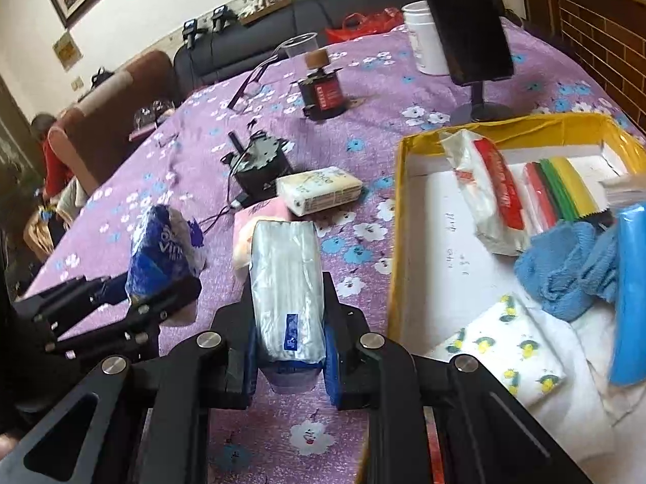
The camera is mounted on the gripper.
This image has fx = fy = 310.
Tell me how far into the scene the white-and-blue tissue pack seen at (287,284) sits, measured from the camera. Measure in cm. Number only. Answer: 9.9
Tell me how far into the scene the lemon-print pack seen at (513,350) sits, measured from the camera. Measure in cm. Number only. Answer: 9.6
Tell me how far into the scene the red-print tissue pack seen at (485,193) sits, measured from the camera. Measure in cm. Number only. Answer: 16.7
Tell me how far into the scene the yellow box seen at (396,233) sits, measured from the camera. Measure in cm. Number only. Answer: 18.2
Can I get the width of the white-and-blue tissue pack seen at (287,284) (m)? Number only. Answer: 0.022
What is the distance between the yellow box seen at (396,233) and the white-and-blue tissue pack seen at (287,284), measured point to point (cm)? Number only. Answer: 10.8
